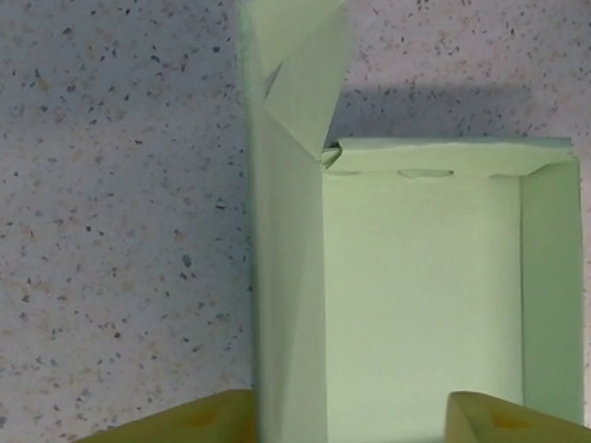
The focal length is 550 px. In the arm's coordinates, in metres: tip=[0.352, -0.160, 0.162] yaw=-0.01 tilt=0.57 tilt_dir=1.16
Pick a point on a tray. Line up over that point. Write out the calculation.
Tray: pixel (422, 289)
Where the gripper would land: (269, 311)
Gap right in the picture ≈ 0.070 m
Gap up in the picture ≈ 0.010 m
Picture right, in the arm's axes = (cos(yaw), sin(yaw)) = (cos(-0.01), sin(-0.01)) = (1.000, -0.010)
Picture up, in the arm's axes = (-sin(yaw), cos(yaw)) = (0.010, 1.000)
Move = gap right × picture right + gap up × picture up = 0.070 × (1.000, -0.010) + 0.010 × (0.010, 1.000) = (0.070, 0.009) m
New position = tip + move = (0.352, -0.160) + (0.070, 0.009) = (0.422, -0.151) m
Distance to move = √(0.070² + 0.009²) = 0.071 m
Lined up before moving (within 0.02 m)? 0.071 ≥ 0.02, so no
